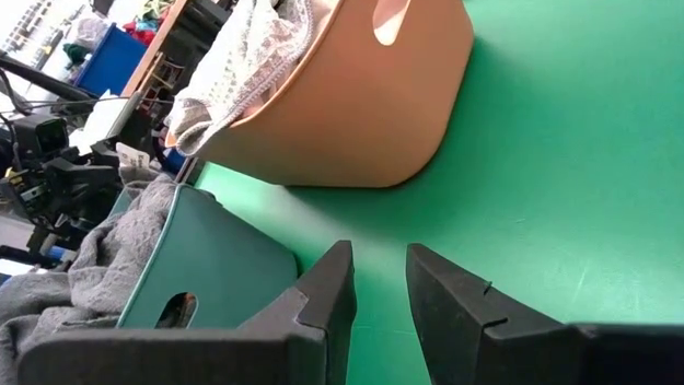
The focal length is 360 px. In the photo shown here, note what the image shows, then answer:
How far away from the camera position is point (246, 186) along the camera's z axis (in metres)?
0.48

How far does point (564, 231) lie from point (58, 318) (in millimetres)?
317

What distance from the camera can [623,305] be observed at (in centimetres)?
13.8

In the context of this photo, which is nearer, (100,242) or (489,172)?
(489,172)

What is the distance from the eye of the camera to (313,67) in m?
0.17

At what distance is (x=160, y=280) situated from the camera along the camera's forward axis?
21.4 cm

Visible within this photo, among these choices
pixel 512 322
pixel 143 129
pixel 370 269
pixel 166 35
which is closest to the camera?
pixel 512 322

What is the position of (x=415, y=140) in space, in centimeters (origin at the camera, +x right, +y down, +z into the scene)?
(4.7, -3.3, 22.7)

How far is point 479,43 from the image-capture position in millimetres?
269

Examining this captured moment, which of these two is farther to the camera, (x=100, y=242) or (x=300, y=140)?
(x=100, y=242)

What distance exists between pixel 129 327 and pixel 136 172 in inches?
13.77

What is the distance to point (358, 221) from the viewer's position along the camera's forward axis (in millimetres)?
279

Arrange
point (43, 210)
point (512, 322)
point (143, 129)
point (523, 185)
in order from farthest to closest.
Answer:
point (143, 129) > point (43, 210) > point (523, 185) > point (512, 322)

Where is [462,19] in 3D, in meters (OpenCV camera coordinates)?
(0.085, -0.122, 0.248)

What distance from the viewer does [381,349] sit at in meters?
0.21

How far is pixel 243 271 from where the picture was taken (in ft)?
0.83

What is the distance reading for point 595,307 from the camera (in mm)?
144

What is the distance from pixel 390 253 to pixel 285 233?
5.60 inches

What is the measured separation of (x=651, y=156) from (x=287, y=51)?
18.3 cm

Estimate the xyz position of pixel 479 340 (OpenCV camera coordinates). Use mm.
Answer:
(24, 25, 60)

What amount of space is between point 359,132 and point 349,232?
10.0 cm

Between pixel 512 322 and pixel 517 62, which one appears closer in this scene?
pixel 512 322

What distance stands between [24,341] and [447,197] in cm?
29.8
